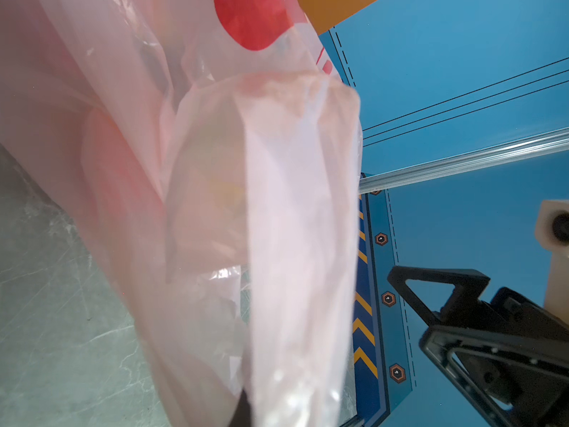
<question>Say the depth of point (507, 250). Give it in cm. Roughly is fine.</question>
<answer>74</answer>
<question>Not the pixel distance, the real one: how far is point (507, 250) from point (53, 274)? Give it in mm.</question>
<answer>996</answer>
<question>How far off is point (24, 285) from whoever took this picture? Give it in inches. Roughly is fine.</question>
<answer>6</answer>
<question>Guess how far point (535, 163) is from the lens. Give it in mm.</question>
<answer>777</answer>
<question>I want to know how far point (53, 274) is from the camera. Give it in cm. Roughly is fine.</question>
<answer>18</answer>
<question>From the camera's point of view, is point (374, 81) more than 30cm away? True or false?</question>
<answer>true</answer>
